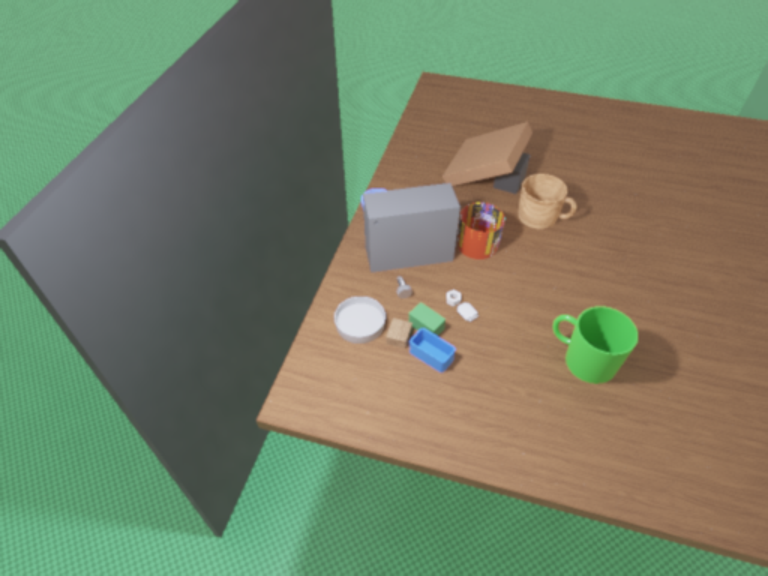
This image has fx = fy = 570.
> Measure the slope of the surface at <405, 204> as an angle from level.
0 deg
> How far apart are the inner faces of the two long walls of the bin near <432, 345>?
0.04 m
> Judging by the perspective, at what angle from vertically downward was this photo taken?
40 deg
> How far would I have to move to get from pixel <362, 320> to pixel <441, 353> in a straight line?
0.17 m
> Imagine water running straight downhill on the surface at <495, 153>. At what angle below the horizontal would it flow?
32 deg
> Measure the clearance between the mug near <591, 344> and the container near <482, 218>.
0.23 m
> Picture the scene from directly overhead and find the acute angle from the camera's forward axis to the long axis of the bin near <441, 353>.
52 deg
